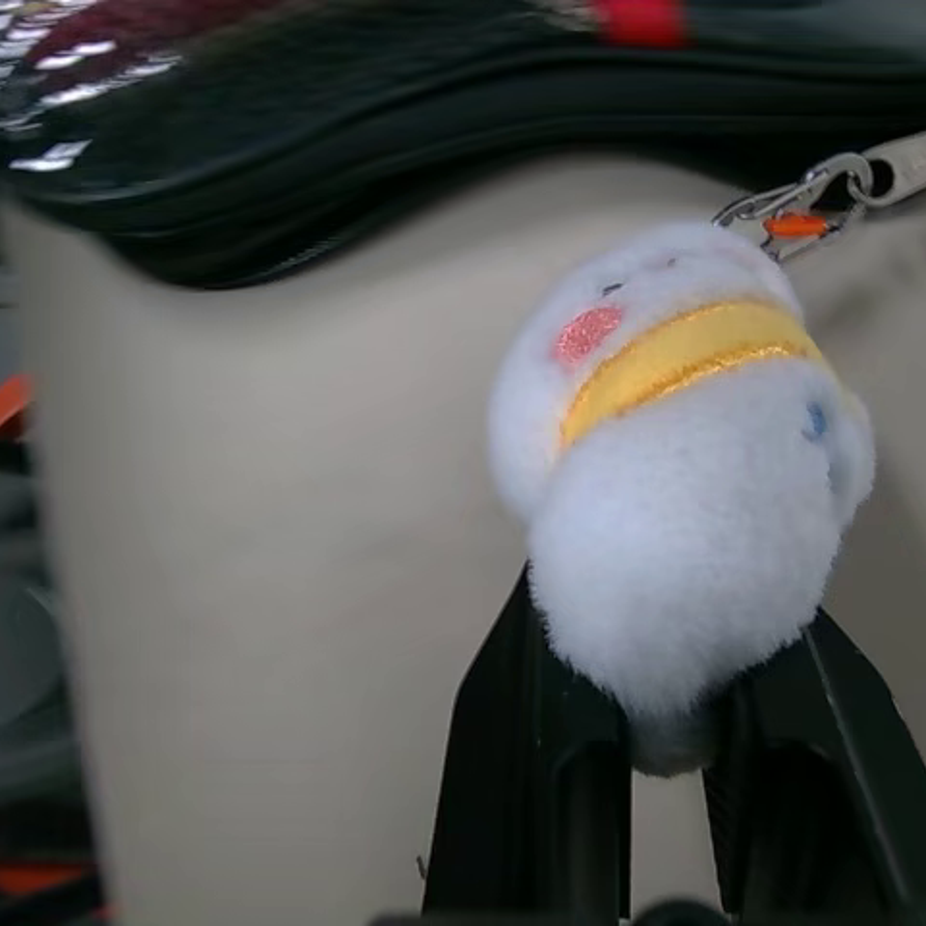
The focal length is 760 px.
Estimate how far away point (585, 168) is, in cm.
13.7
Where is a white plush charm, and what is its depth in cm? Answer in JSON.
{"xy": [683, 452], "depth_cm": 6.4}
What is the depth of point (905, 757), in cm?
6.1
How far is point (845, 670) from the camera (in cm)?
6.7
